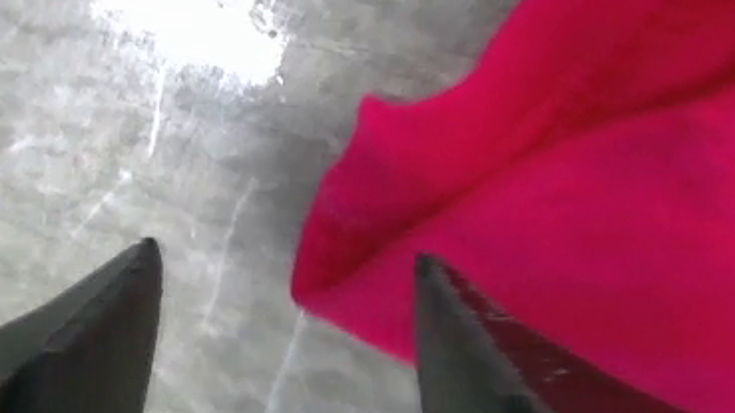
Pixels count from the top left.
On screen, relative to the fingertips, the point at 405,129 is higher.
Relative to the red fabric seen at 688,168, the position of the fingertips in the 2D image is lower.
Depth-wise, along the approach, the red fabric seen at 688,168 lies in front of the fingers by 1.6 cm.
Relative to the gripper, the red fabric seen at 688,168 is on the right.
